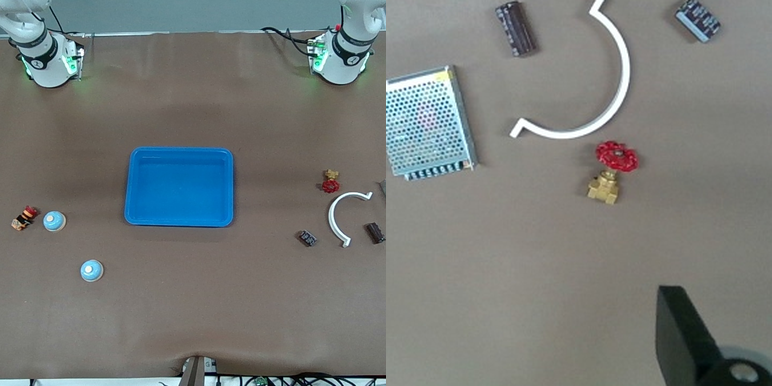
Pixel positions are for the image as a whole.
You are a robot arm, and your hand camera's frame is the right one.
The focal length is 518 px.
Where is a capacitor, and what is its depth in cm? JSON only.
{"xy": [518, 29], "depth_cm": 60.6}
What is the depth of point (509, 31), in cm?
60.6
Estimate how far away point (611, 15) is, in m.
0.616
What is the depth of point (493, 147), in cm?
65.2
